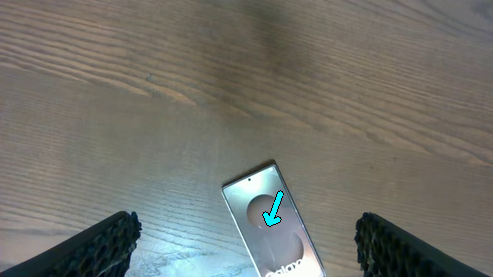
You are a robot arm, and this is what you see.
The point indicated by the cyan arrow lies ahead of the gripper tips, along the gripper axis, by 17.6 centimetres.
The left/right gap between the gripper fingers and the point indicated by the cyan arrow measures 2.7 centimetres right.
